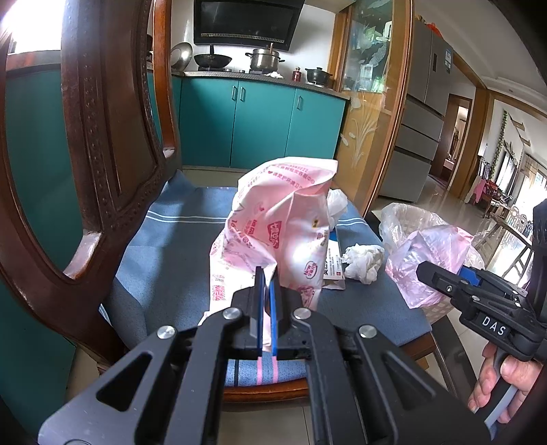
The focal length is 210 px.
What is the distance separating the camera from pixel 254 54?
130.4 centimetres

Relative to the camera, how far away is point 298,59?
5.013 ft

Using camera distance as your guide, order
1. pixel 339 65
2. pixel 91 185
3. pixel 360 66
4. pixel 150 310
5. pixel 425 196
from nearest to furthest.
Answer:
pixel 91 185 → pixel 150 310 → pixel 360 66 → pixel 339 65 → pixel 425 196

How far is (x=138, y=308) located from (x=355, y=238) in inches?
13.79

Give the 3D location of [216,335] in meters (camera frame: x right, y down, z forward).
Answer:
(-0.016, 0.038, 0.061)

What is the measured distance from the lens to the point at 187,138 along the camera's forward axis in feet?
4.69

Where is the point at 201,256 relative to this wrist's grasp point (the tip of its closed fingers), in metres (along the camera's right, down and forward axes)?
(-0.089, 0.016, 0.152)

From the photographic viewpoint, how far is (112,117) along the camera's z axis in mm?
160

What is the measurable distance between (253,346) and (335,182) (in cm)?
174.1

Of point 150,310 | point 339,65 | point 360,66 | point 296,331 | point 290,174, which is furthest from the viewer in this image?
point 339,65

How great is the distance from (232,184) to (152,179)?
1216mm

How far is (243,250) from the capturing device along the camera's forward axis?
10.7 centimetres

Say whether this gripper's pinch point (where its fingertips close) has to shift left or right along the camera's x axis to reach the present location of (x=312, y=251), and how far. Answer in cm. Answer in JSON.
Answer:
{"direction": "right", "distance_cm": 2.7}

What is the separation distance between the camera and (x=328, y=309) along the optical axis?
9.01 inches

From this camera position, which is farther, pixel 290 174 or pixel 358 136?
pixel 358 136

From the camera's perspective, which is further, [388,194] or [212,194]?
[388,194]

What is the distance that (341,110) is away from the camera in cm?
141.7

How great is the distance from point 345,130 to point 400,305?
1.55 metres

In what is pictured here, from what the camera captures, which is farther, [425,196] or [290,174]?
[425,196]

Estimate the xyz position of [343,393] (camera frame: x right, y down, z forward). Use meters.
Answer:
(0.020, 0.044, 0.037)

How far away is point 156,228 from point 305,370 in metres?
0.30

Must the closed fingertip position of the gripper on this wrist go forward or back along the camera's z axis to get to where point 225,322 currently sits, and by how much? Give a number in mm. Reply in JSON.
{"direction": "back", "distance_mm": 61}

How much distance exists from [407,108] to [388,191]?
2.548 feet

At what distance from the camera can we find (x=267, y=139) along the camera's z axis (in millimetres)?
1514

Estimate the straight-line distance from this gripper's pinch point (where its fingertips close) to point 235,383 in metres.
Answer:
0.11

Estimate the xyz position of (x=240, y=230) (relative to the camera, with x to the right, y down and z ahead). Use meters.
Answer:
(-0.013, 0.005, 0.105)

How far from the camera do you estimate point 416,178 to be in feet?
5.30
